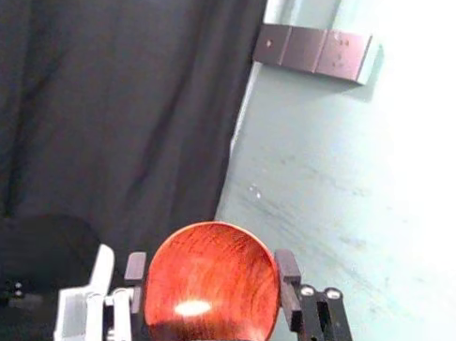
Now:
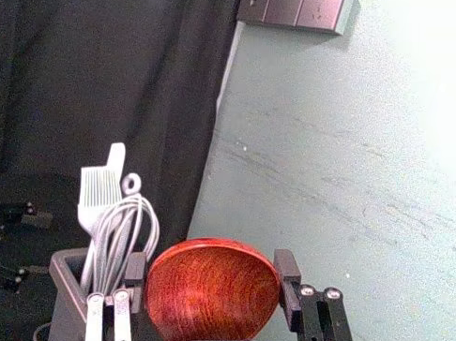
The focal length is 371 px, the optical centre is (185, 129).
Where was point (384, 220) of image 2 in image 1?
[409, 293]
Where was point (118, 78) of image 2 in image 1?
[128, 119]
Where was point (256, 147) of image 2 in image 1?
[270, 195]
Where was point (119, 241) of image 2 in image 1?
out of view
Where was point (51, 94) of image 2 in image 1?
[58, 136]
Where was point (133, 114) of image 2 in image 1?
[143, 156]
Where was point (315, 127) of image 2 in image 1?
[334, 182]
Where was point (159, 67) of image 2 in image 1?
[170, 108]
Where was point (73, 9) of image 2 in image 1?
[83, 51]
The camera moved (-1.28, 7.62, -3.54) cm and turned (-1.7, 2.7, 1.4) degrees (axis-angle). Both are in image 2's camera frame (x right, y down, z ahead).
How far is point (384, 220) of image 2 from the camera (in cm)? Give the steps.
Match in image 1: (409, 293)
Lens distortion: small
Corrected for the turn = (409, 293) rotated by (1.7, -2.7, -1.4) degrees = (387, 271)
Shift in y = 271 − 220 = 51 px
Pixels from centre = 271 − 129 = 142 px
Depth = (focal length × move down − pixels from centre × move ahead) ÷ shift = (371 × 7.62 − 142 × (-3.54)) ÷ 51 = (2827.02 − (-502.68)) ÷ 51 = 3329.7 ÷ 51 = 65.3 cm
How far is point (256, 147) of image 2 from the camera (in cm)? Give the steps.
Match in image 1: (270, 195)
Lens distortion: small
Corrected for the turn = (270, 195) rotated by (1.7, -2.7, -1.4) degrees = (253, 181)
Shift in y = 181 − 147 = 34 px
Pixels from centre = 181 − 129 = 52 px
Depth = (focal length × move down − pixels from centre × move ahead) ÷ shift = (371 × 7.62 − 52 × (-3.54)) ÷ 34 = (2827.02 − (-184.08)) ÷ 34 = 3011.1 ÷ 34 = 88.6 cm
